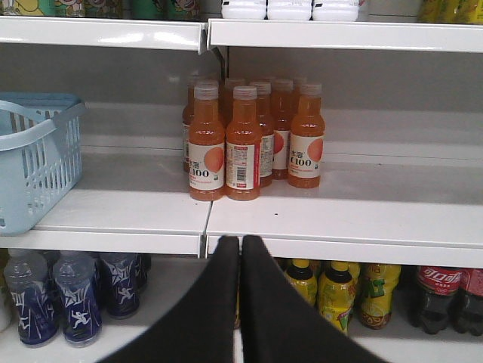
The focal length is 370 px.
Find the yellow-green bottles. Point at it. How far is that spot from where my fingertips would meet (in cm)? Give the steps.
Where the fingertips would meet: pixel (239, 263), depth: about 12.0 cm
Yellow-green bottles: pixel (339, 291), depth: about 66.1 cm
Forward = object depth - fingertip depth = 66.1 - 12.0 = 54.1 cm
Right of the fingertips: about 17.6 cm
Down from the fingertips: about 18.4 cm
Distance = sqrt(forward^2 + right^2 + down^2) = sqrt(54.1^2 + 17.6^2 + 18.4^2) = 59.8 cm
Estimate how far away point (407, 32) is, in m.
0.434
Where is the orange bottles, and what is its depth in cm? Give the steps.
Pixel: (245, 144)
Opposite edges: (242, 200), (244, 85)
Span in pixels = sqrt((244 - 242)^2 + (200 - 85)^2) = 115 px
Actual span: about 20.0 cm
Distance from the camera = focal length * actual span / span in pixels = 370 * 20.0 / 115 = 64.3 cm
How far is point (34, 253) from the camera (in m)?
0.685
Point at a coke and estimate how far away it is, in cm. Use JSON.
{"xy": [440, 296], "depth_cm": 73.6}
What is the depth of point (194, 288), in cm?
8.5
